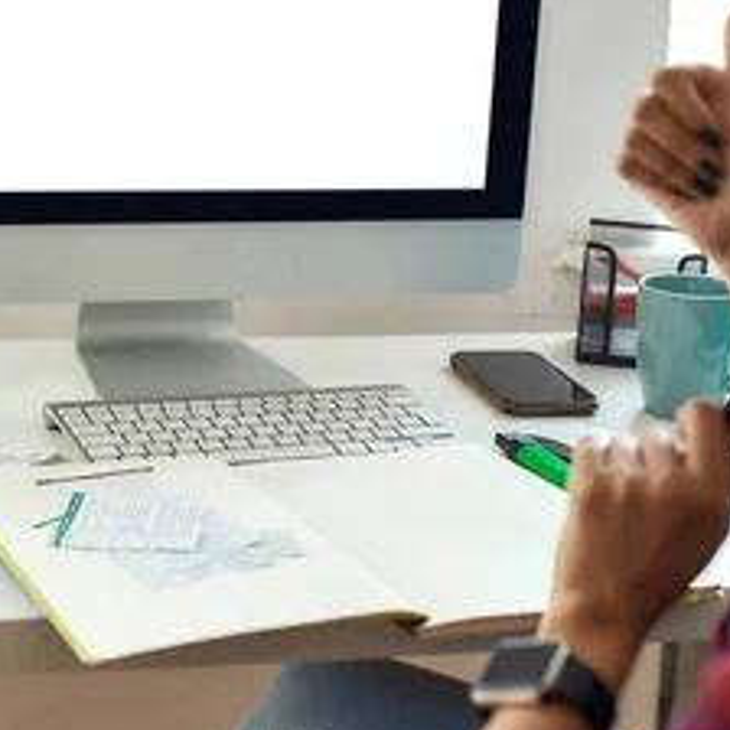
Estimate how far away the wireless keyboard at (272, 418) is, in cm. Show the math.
Edge pixels: (55, 436), (432, 416)
Real size across the line of sight: about 28.3 cm
Apparent size = sqrt((432 - 55)^2 + (436 - 416)^2) = 378 px
Focal length: about 1860 px
Distance from the camera = focal length * real size / apparent size = 1860 * 28.3 / 378 = 139.3 cm
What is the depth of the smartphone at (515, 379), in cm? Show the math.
Edge pixels: (449, 357), (597, 407)
Real size across the line of sight: about 13.0 cm
Apparent size = sqrt((597 - 449)^2 + (407 - 357)^2) = 156 px
Distance from the camera = focal length * real size / apparent size = 1860 * 13.0 / 156 = 155.0 cm
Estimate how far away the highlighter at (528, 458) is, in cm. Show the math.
Edge pixels: (496, 434), (570, 473)
Real size across the line of sight: about 6.1 cm
Apparent size = sqrt((570 - 496)^2 + (473 - 434)^2) = 84 px
Distance from the camera = focal length * real size / apparent size = 1860 * 6.1 / 84 = 135.1 cm
